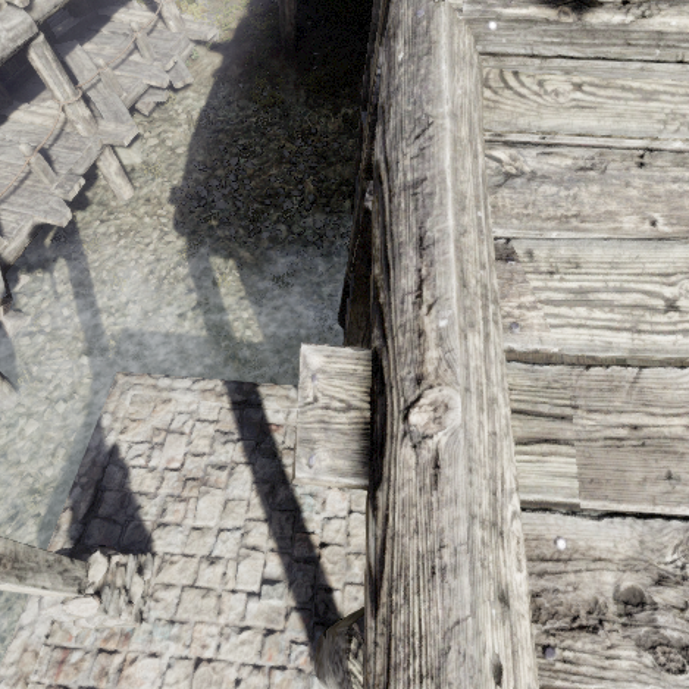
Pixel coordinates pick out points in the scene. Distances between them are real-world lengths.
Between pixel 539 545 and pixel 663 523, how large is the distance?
0.35 meters

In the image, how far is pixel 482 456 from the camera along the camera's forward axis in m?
1.23

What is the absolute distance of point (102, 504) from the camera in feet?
21.1

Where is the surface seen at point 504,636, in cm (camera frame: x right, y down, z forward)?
(36, 64, 112)

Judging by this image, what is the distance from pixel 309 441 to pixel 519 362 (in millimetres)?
683

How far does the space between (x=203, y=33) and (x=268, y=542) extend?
1138 centimetres

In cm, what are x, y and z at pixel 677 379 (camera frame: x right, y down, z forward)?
(98, 10, 140)

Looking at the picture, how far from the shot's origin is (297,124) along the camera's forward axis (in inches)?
428

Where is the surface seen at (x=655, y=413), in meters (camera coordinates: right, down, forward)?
(0.90, 0.19, 1.39)

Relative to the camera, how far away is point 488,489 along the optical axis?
1.21 meters

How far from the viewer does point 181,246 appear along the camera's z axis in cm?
975

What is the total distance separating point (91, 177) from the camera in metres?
10.4

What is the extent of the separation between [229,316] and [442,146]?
8.03 meters

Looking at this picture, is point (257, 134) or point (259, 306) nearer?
point (259, 306)

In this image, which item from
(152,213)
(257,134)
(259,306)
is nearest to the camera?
(259,306)

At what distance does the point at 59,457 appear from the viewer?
26.8 ft

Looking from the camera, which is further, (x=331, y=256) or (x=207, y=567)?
(x=331, y=256)

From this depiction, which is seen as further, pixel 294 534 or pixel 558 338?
pixel 294 534

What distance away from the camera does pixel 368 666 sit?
1.24m

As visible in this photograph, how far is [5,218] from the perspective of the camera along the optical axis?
7.76 m

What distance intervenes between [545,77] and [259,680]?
6.33 meters

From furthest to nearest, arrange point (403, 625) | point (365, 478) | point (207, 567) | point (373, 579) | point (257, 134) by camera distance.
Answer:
1. point (257, 134)
2. point (207, 567)
3. point (365, 478)
4. point (373, 579)
5. point (403, 625)

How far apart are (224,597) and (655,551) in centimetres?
573
